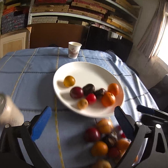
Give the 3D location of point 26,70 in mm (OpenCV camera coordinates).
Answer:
(-247, -59, 273)

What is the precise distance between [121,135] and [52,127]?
19.9cm

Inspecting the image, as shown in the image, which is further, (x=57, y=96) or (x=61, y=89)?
(x=61, y=89)

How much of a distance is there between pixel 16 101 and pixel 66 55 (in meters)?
0.361

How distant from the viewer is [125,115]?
82mm

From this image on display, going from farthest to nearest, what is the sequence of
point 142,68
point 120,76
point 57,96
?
point 142,68 > point 120,76 > point 57,96

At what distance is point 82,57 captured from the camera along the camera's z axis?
1.507 ft

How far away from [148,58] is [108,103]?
4.901ft

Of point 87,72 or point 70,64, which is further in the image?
point 87,72

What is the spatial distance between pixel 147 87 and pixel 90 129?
1.518 m

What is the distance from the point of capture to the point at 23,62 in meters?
0.303

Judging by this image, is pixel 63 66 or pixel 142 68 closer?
pixel 63 66

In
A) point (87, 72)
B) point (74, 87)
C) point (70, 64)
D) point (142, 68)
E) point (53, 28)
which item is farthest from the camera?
point (142, 68)

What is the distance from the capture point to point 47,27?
82.7 centimetres

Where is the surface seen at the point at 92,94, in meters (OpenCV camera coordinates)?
(0.023, 0.029, 0.225)

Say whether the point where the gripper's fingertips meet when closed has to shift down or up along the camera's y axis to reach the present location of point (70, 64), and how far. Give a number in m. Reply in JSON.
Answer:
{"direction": "up", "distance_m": 0.119}

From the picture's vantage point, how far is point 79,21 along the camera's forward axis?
968 millimetres

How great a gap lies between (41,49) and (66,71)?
0.962 feet

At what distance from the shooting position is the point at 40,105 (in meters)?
0.196

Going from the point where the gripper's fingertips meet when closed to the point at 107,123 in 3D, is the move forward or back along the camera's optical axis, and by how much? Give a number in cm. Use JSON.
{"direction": "forward", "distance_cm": 4.3}

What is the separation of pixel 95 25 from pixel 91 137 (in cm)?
142.4

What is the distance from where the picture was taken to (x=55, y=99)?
22.3cm

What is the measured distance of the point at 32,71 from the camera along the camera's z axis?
0.279 metres

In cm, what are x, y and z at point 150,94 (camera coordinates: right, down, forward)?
(40.1, 6.2, 35.4)

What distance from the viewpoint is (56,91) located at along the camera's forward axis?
20.3 centimetres

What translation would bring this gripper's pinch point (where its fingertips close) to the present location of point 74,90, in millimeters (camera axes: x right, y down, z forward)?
(-22, -19, 87)

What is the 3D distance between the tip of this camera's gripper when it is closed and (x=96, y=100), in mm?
128
